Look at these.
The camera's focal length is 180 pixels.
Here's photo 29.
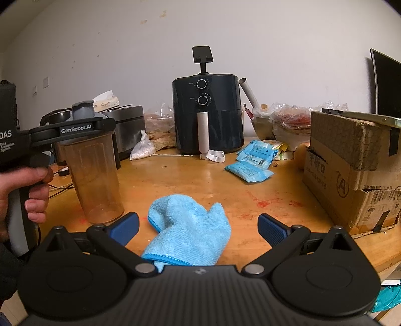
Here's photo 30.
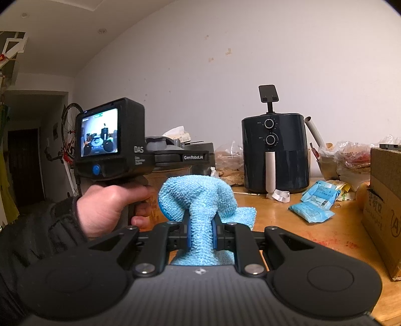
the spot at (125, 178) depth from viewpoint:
19 centimetres.
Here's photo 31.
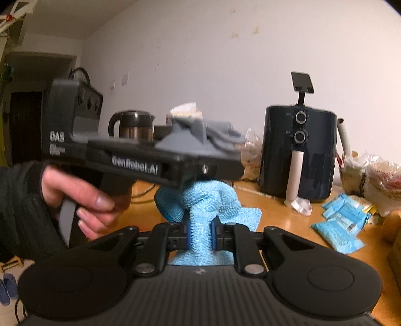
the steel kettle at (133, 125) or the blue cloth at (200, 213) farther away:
The steel kettle.
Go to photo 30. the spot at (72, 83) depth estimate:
233 centimetres.
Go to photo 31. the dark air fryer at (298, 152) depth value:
45 centimetres.
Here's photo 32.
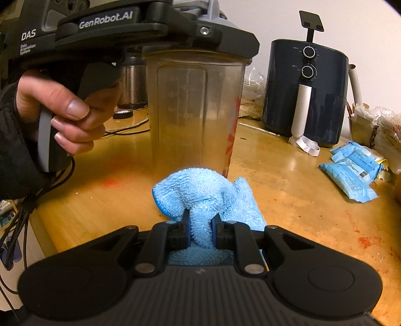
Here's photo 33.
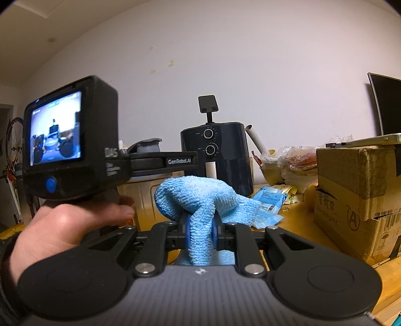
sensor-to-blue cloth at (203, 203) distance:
12 centimetres.
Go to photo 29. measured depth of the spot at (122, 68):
105 centimetres.
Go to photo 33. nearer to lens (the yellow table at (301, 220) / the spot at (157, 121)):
The yellow table at (301, 220).
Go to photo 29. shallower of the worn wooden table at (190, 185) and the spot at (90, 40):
The worn wooden table at (190, 185).
